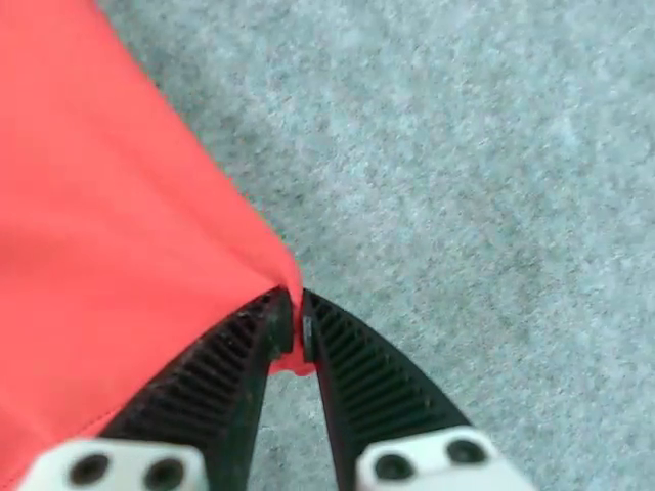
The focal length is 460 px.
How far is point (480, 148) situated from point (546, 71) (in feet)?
0.13

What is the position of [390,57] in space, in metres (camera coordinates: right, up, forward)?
(0.024, 0.065, 0.166)

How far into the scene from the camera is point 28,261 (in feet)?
0.44

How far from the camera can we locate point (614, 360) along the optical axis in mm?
226

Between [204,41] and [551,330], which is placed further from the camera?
[551,330]

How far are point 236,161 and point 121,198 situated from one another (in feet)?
0.13

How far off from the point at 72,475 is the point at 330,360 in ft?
0.17

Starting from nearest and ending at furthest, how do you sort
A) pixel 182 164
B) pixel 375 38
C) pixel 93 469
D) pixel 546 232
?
1. pixel 93 469
2. pixel 182 164
3. pixel 375 38
4. pixel 546 232

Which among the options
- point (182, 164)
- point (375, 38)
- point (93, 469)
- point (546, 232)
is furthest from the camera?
point (546, 232)

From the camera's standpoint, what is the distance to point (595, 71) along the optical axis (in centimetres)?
18.8

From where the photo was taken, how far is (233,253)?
0.14 meters

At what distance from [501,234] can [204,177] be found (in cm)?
12.4

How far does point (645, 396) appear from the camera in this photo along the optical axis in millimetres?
235

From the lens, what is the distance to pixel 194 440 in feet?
0.27

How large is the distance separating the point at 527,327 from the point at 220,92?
16.2 centimetres

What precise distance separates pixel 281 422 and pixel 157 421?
4.28 inches

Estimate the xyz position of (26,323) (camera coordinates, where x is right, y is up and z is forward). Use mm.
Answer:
(-88, -25, 139)

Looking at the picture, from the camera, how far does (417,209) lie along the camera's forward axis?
0.592 ft

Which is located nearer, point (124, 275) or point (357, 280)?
point (124, 275)

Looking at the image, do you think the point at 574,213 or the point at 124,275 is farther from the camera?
the point at 574,213

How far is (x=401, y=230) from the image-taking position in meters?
0.18

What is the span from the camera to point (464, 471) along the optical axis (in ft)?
0.24

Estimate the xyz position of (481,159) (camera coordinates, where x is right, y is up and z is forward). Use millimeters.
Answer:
(63, 31, 183)
